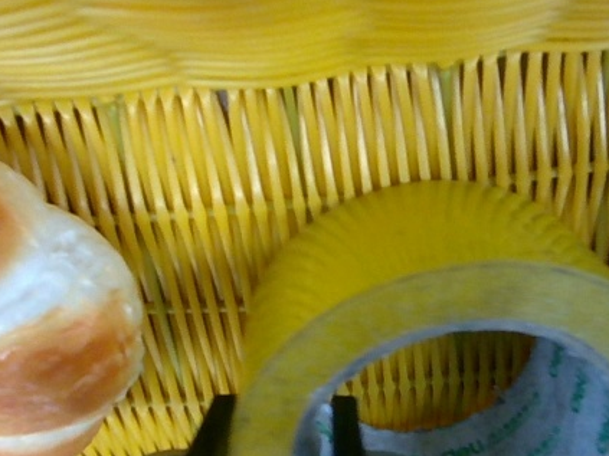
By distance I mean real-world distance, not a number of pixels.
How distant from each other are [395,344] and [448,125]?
64mm

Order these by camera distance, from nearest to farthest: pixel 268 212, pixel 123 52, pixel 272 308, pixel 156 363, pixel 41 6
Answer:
pixel 41 6 → pixel 123 52 → pixel 272 308 → pixel 268 212 → pixel 156 363

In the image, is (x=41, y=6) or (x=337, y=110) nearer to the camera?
(x=41, y=6)

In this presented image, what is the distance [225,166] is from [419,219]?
54 mm

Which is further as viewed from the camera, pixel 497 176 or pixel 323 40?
pixel 497 176

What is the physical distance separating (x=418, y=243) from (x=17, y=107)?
105 mm

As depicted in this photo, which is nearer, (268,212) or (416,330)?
(416,330)

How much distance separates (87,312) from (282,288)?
0.045 m

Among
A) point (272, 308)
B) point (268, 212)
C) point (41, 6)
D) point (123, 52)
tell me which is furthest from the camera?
point (268, 212)

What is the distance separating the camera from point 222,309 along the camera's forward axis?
168 millimetres

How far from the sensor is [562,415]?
0.151 metres

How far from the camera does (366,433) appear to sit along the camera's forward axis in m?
0.186

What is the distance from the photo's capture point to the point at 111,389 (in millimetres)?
133

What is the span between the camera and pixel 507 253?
0.368ft

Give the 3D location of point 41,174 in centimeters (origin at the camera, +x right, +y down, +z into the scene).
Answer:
(-7.0, -1.4, 15.0)

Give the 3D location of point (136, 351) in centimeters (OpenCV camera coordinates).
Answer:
(-4.2, 3.1, 13.9)

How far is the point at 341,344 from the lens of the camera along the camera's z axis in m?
0.114

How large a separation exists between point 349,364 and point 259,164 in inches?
2.39

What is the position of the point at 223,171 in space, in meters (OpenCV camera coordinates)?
(-0.022, -0.015, 0.151)

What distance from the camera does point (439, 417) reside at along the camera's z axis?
0.609 feet

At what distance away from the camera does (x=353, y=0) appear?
99mm

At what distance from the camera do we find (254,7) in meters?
0.098

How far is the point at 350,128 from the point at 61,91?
7.1cm
